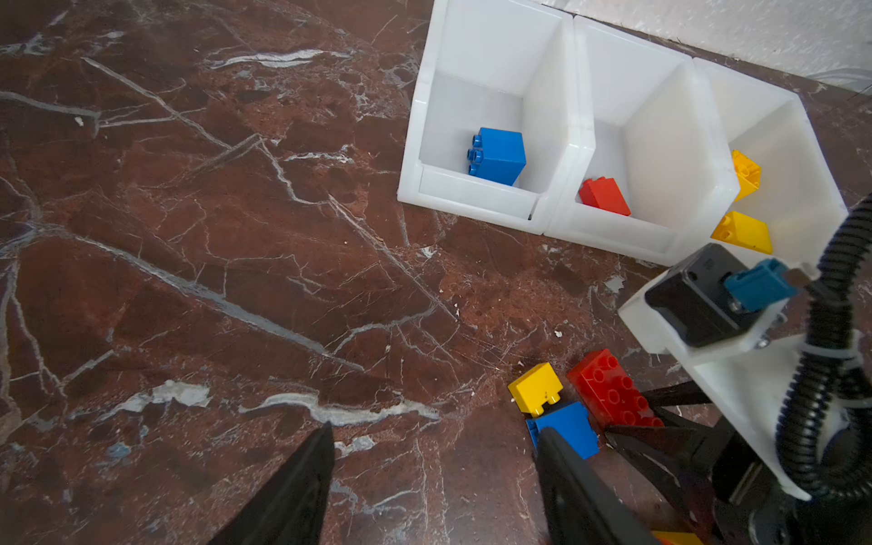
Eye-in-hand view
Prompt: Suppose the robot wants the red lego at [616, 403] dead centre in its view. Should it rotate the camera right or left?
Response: Right.

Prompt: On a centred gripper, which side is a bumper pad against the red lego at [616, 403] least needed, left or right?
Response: Left.

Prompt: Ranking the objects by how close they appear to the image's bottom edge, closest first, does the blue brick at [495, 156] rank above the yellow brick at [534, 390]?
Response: No.

